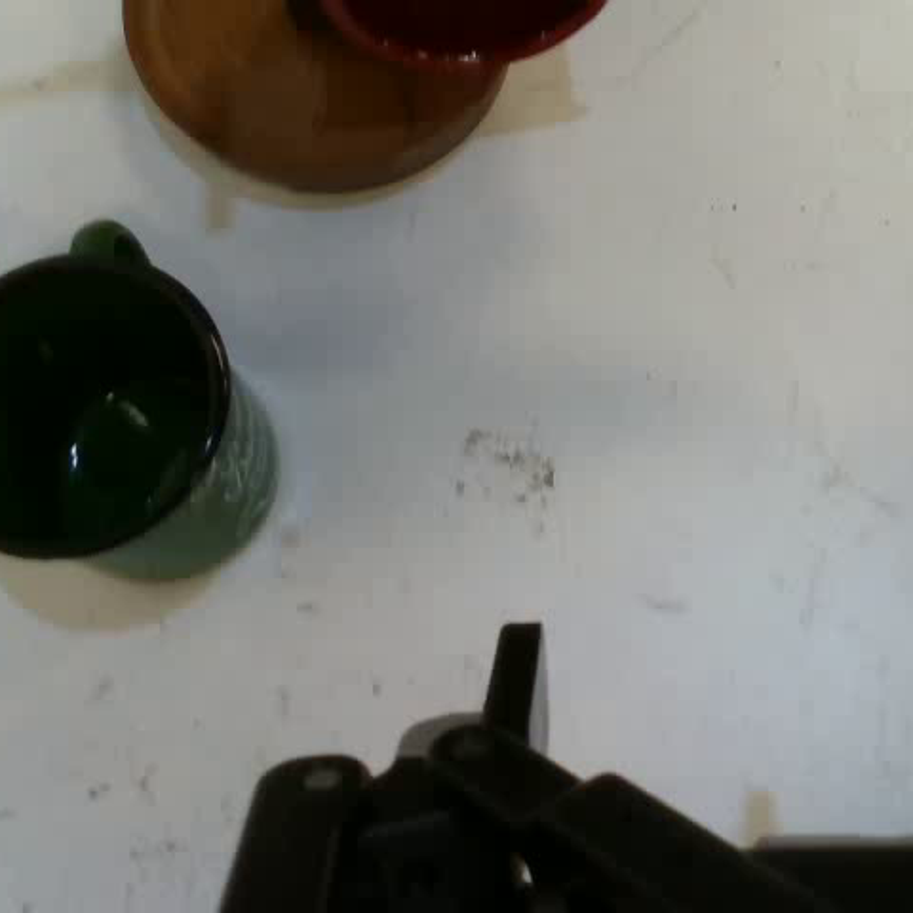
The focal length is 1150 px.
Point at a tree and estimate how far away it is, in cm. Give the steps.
Location: (303, 97)
Edges: (151, 97), (495, 97)
Size in pixels = 495 - 151 = 344 px
True size: about 12.7 cm
Distance = focal length * true size / size in pixels = 1150 * 12.7 / 344 = 42.5 cm
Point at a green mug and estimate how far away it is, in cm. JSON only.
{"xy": [111, 428], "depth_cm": 41.1}
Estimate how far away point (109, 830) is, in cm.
37.8
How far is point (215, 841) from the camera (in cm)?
37.6
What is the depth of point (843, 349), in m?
0.416
